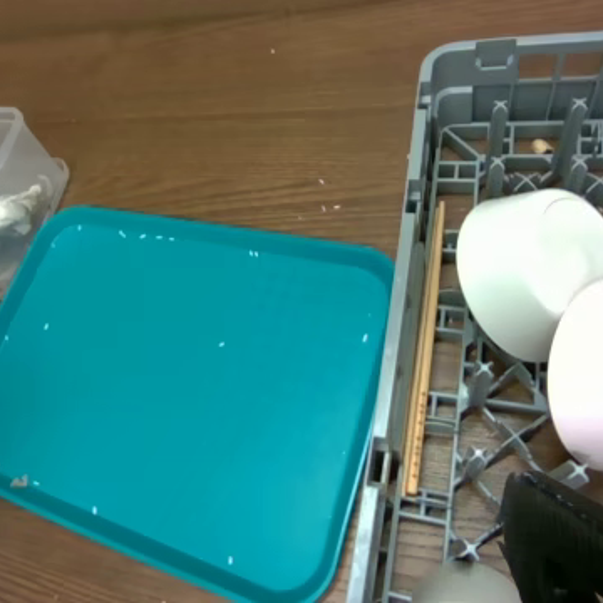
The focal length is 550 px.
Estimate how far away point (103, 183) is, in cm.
64.2
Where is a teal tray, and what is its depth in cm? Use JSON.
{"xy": [163, 399], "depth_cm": 49.3}
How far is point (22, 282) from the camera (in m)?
0.598
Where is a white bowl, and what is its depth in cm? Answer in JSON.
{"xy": [540, 250], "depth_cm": 32.5}
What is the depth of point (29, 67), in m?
0.794
